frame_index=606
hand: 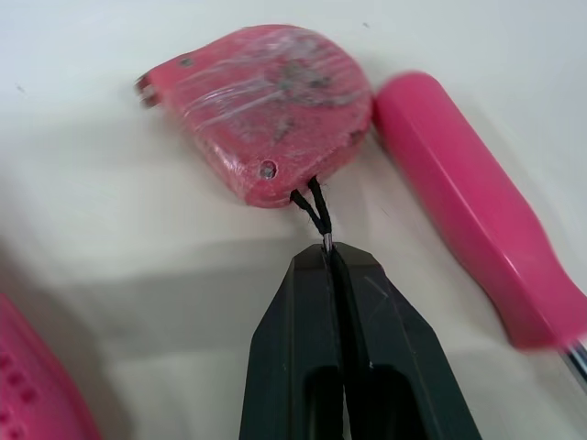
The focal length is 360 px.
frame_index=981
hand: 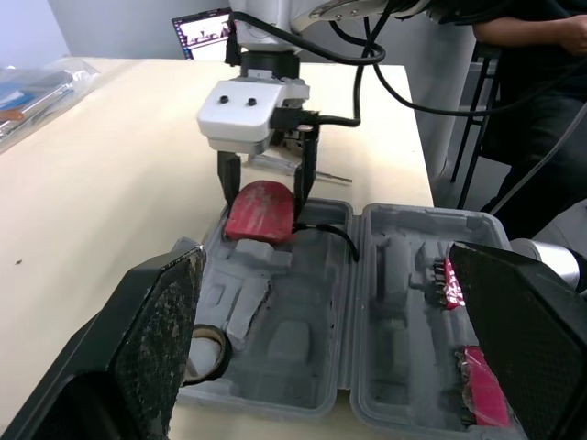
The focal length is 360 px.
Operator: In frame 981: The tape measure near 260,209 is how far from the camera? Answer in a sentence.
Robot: The tape measure near 260,209 sits about 31.8 centimeters away.
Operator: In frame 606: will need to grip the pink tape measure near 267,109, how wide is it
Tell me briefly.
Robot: Approximately 5.5 centimeters.
